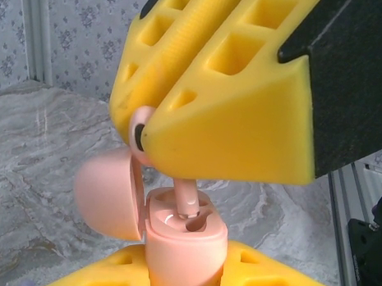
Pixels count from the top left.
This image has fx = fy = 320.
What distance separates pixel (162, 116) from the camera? about 7.2 centimeters
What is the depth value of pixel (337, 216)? about 52.6 centimeters
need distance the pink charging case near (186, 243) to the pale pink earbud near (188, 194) about 1.2 centimeters
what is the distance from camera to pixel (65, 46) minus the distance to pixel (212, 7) about 68.9 centimeters
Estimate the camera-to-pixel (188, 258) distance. about 7.1 centimeters
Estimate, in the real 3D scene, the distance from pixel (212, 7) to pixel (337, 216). about 51.9 centimeters
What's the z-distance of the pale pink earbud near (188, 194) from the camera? about 7.8 centimeters
